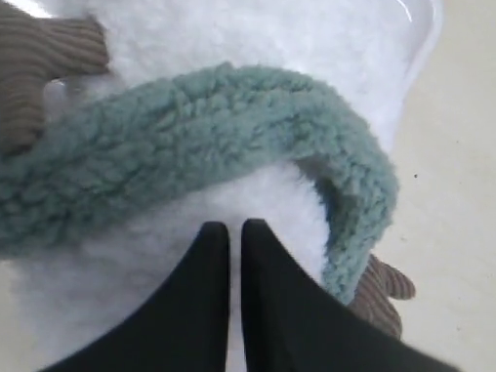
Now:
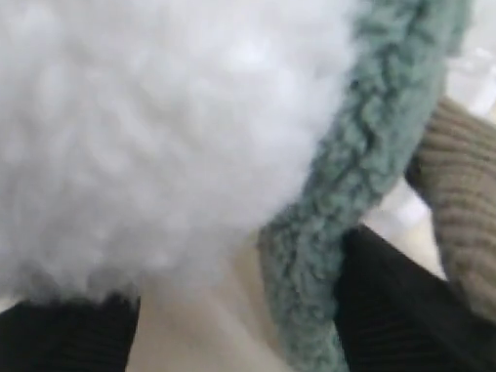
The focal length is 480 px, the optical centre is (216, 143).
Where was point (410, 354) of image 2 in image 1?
on the gripper
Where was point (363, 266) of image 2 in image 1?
on the gripper
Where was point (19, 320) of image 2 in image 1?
on the gripper
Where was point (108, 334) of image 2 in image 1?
on the gripper
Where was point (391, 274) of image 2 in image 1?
on the gripper
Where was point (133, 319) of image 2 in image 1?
on the gripper
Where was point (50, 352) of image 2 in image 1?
on the gripper
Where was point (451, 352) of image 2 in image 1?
on the gripper
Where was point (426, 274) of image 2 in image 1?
on the gripper
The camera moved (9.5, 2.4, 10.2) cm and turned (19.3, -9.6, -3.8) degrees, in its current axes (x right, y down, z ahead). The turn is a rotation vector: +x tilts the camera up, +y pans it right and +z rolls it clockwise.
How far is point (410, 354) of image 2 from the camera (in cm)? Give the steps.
Match in image 1: it moves with the camera, so can't triangulate
Depth by eye ≈ 7.2 cm
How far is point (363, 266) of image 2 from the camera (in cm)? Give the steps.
Match in image 1: it moves with the camera, so can't triangulate
Depth by eye ≈ 9.3 cm
